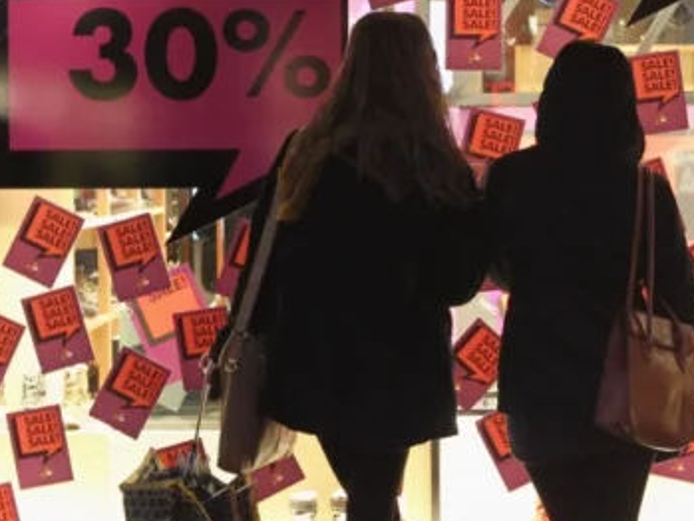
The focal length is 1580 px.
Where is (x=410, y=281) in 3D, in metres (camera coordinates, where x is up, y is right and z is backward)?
(-0.04, 0.13, -3.21)

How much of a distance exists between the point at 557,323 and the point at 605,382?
162 millimetres

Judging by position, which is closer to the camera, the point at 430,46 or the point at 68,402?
the point at 430,46

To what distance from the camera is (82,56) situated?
4.09m

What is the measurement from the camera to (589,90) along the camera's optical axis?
122 inches

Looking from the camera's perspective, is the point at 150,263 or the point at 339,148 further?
the point at 150,263

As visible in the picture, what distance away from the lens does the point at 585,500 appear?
316 centimetres

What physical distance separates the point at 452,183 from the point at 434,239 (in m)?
0.12

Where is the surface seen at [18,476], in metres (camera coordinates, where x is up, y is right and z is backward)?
(-0.57, -0.87, -4.30)

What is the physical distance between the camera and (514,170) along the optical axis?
3196mm

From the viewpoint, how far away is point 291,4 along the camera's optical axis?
4.04 meters

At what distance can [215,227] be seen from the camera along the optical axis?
412cm

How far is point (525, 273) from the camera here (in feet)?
10.4

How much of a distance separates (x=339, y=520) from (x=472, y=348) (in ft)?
2.04

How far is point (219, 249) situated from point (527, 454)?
1257 millimetres

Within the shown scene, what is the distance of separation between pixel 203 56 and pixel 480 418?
1.22 m

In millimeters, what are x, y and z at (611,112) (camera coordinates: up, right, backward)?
(296, 528, -3117)

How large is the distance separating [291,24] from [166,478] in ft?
3.89

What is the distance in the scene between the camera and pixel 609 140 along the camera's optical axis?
10.3 feet

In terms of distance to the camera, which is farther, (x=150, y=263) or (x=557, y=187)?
(x=150, y=263)

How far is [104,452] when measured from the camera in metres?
4.32
